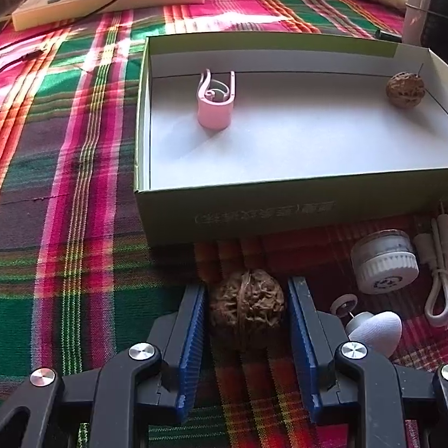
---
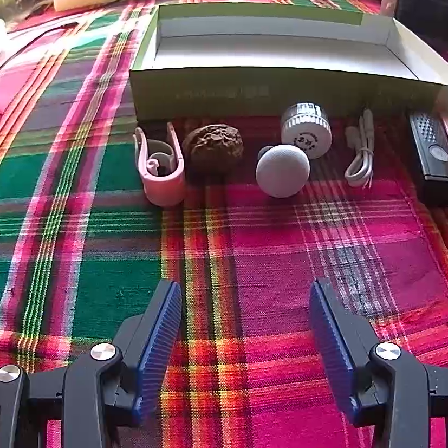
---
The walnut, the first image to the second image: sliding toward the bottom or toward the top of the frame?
toward the top

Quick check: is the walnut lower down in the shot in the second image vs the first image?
no

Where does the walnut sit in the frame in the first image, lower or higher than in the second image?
lower

